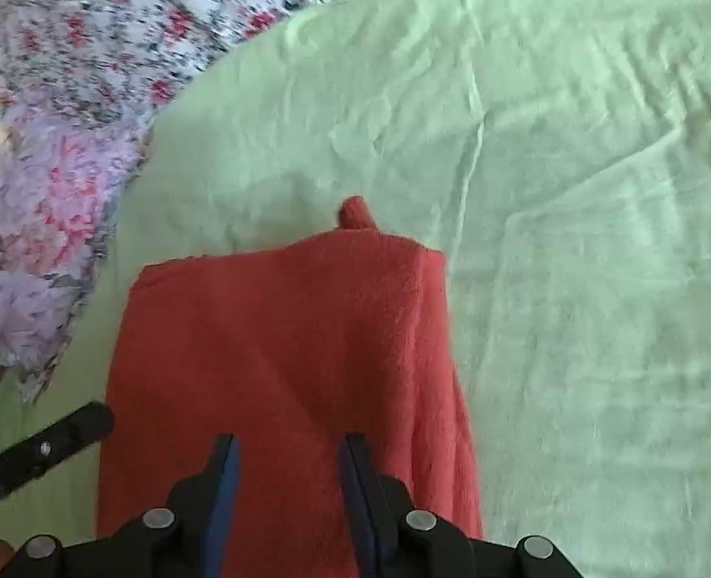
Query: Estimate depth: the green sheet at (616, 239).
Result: Approx. 16.3cm.
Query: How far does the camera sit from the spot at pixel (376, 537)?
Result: Approx. 7.1cm.
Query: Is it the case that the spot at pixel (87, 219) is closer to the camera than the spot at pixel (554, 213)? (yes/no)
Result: No.
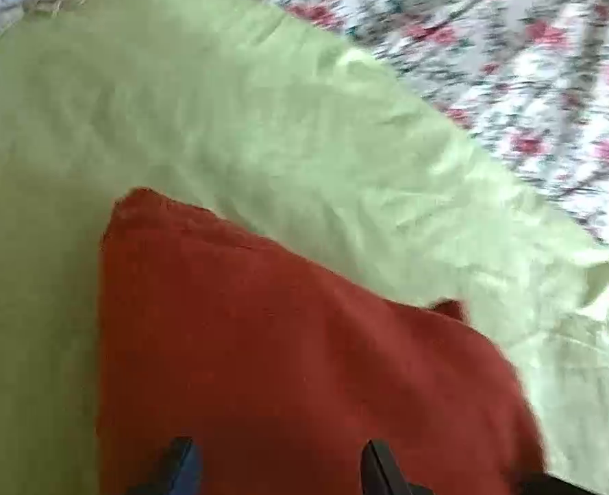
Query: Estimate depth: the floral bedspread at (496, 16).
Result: Approx. 32.4cm.
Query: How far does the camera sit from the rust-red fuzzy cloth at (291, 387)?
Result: Approx. 15.4cm.
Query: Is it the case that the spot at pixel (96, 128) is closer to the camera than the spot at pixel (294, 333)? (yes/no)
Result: No.
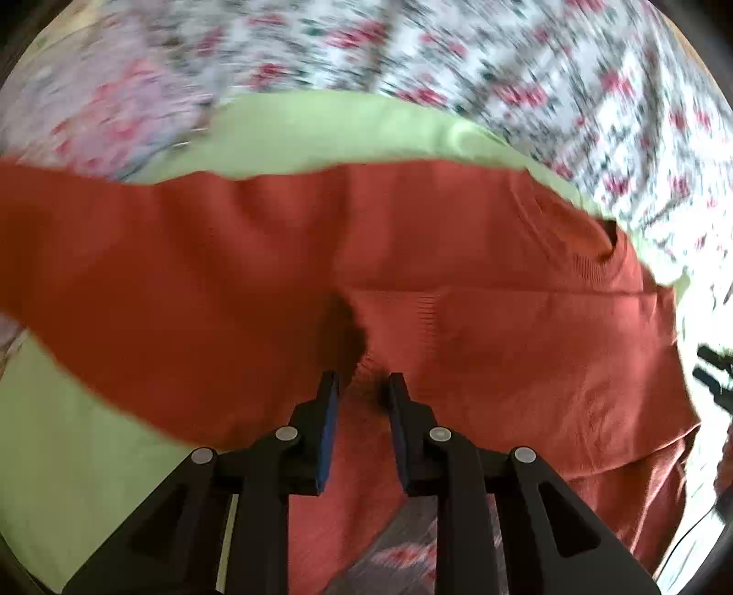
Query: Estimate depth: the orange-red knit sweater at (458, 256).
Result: Approx. 17.2cm.
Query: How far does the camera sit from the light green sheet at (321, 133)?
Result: Approx. 18.9cm.
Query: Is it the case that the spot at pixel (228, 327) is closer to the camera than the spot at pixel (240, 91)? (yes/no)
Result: Yes.
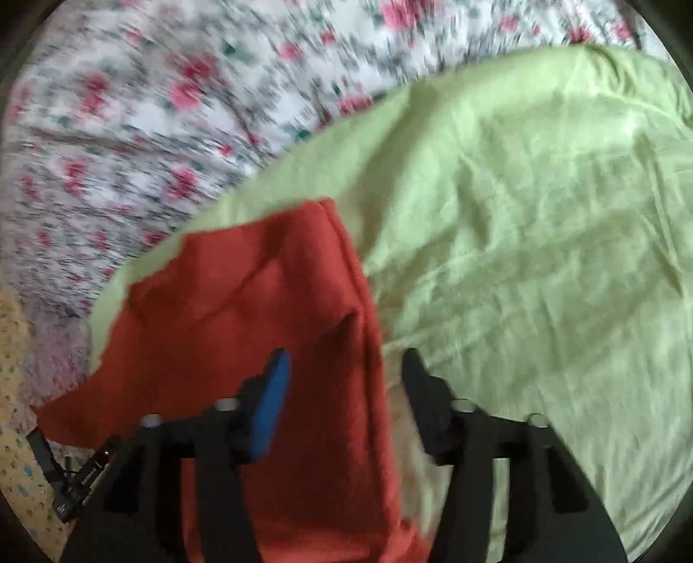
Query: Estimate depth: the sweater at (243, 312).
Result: Approx. 19.0cm.
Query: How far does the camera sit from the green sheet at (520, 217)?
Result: Approx. 13.0cm.
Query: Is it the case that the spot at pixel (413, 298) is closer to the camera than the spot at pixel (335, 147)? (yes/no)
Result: Yes.
